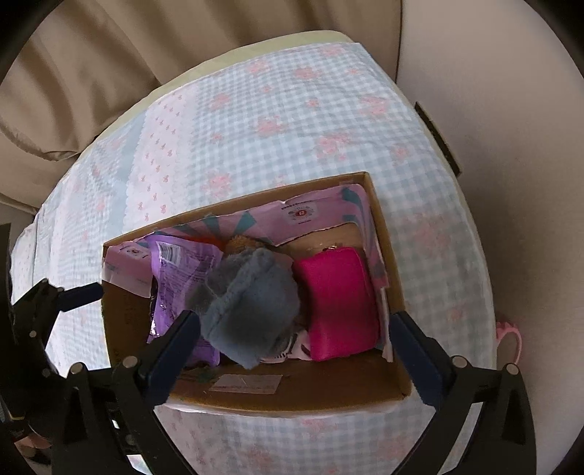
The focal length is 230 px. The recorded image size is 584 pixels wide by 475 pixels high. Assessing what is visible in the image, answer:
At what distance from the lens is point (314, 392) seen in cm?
14.0

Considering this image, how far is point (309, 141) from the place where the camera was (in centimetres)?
27.6

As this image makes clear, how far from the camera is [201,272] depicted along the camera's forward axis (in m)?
0.204

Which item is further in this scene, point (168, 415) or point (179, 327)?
point (168, 415)

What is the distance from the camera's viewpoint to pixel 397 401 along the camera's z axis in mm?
107

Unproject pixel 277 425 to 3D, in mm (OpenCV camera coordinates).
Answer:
(-19, 207, 202)

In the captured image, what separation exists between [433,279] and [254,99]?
0.380 m

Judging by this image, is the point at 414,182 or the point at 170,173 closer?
the point at 414,182

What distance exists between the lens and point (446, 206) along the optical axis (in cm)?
21.4

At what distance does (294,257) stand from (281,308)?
0.080 m

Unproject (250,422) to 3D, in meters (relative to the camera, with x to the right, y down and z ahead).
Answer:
(-0.052, 0.212, 0.209)

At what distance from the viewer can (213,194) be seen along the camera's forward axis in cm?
29.2

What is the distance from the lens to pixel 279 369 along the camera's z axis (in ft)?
0.627

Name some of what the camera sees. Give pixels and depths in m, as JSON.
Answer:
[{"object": "bright pink pouch", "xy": [339, 303], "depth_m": 0.179}, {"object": "grey fluffy rolled cloth", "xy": [252, 310], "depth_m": 0.163}, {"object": "cardboard box", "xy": [292, 398], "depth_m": 0.137}, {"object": "purple foil pouch", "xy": [182, 270], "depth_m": 0.202}]

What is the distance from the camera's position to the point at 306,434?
0.192 m

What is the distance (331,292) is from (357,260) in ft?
0.129

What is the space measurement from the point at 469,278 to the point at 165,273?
32.4 cm

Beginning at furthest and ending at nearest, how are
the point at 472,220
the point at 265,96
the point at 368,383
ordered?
the point at 265,96
the point at 472,220
the point at 368,383
